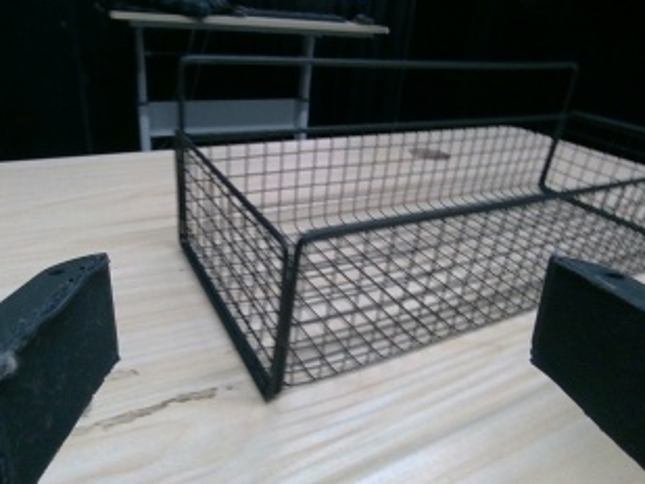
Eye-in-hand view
Of pixel (466, 464) and pixel (126, 341), the one with the larger depth is pixel (126, 341).
Of pixel (65, 462) and pixel (468, 332), the one with the larger depth is pixel (468, 332).
Of pixel (293, 432) and pixel (193, 326), the one with the larger depth is pixel (193, 326).
The estimated depth of pixel (493, 357) from the camera is 23.7 centimeters.
In the real scene, pixel (493, 357) and pixel (293, 432) are separated by 11.4 centimeters, point to point.
